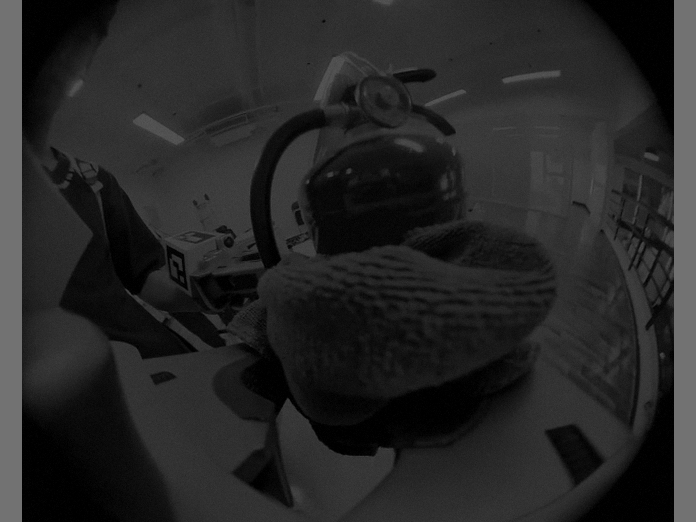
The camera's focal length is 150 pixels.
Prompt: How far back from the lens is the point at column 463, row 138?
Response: ~3.19 meters

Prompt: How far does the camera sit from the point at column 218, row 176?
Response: ~2.84 meters

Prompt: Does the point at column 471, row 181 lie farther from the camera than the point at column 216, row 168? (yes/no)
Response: yes

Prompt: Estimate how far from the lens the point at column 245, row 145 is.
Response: ~2.80 meters

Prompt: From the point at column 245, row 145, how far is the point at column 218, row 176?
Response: ~1.01 meters

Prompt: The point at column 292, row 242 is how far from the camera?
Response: ~3.86 meters

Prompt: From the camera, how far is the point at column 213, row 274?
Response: ~0.16 meters

